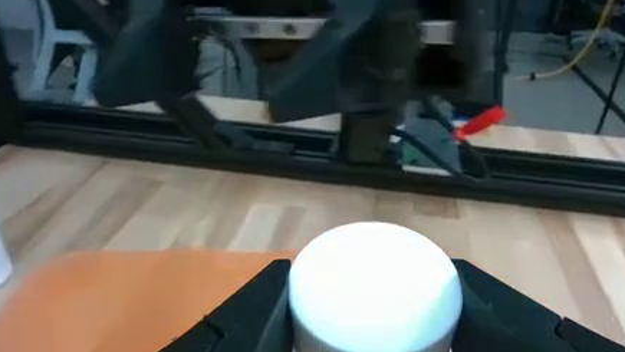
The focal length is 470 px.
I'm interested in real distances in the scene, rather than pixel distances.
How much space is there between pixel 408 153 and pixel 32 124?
37.1 centimetres

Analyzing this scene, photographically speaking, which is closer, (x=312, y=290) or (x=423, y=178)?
(x=312, y=290)

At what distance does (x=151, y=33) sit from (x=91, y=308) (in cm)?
17.2

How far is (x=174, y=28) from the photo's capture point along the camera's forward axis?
0.23m

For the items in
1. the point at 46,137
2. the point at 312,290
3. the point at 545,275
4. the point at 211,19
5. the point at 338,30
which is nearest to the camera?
the point at 312,290

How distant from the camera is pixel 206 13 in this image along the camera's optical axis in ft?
0.80

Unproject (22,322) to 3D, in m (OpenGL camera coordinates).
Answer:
(-0.170, -0.086, -0.275)

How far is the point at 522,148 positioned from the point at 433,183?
0.505ft

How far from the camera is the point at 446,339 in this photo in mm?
93

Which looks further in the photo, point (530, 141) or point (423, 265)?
point (530, 141)

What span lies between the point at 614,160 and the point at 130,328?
48.1 centimetres

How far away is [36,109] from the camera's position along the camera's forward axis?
1.627 feet

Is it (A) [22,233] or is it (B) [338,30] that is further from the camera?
(A) [22,233]

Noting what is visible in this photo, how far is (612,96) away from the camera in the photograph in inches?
114.54

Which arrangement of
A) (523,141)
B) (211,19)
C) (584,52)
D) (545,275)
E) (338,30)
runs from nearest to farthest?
(338,30), (211,19), (545,275), (523,141), (584,52)

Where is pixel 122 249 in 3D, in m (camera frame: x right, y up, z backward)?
(-0.135, -0.053, -0.337)

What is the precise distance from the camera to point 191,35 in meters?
0.25

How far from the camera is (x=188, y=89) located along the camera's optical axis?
0.817 feet

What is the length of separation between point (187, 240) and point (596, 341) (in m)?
0.31

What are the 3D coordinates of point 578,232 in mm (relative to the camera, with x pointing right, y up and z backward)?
(214, -45, -364)

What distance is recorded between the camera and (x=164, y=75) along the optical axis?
228 millimetres

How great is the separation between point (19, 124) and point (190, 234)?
0.816 ft

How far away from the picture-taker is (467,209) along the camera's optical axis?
0.39 metres
